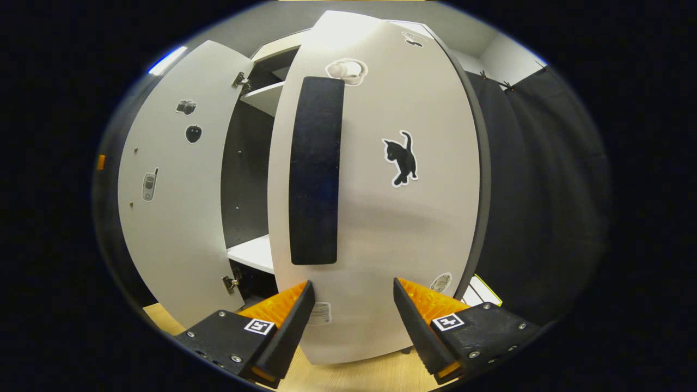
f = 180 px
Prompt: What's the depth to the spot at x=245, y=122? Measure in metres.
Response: 0.403 m

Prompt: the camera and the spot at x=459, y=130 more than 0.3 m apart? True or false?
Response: false

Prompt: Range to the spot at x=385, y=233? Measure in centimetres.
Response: 15.2 cm

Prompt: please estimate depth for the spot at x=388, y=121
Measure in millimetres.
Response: 143 mm

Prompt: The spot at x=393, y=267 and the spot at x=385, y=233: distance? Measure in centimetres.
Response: 4.3 cm

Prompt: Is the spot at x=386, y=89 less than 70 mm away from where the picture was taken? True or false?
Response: false

